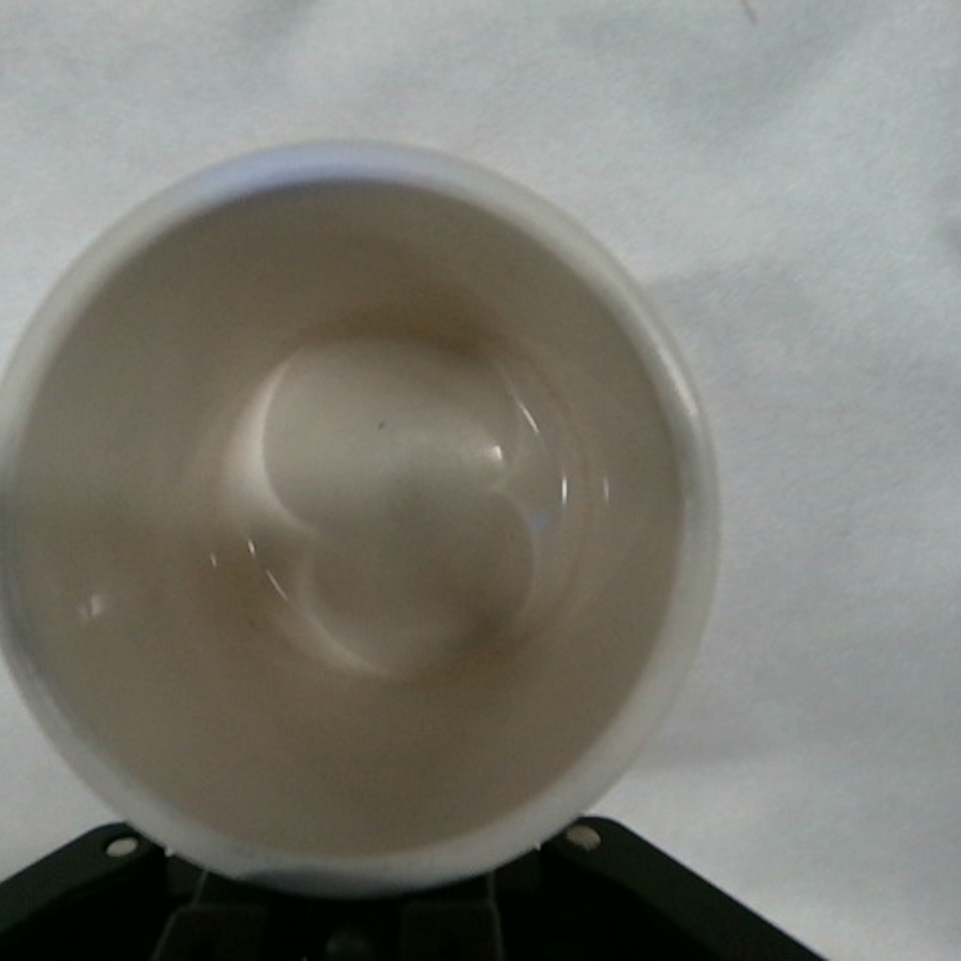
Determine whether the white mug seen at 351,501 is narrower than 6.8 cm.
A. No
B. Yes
A
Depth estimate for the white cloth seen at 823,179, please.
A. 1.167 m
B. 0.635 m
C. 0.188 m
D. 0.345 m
C
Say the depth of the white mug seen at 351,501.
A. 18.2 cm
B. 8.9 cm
A
